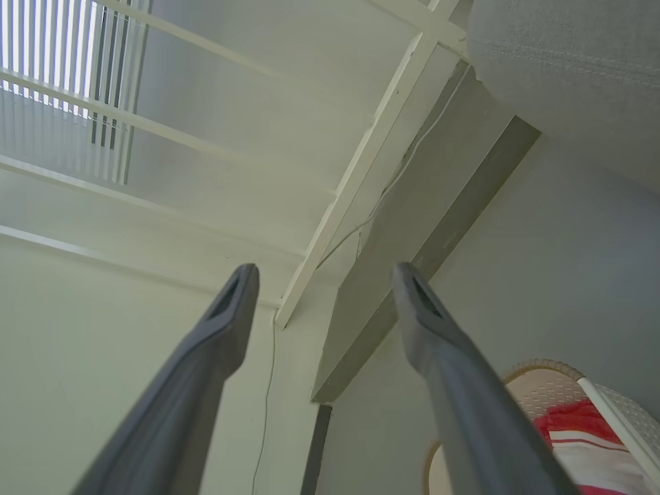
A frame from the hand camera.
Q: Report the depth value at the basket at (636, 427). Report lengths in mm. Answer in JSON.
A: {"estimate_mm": 292}
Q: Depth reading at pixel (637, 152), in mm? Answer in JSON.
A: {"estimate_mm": 223}
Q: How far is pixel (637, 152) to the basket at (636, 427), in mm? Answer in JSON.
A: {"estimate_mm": 237}
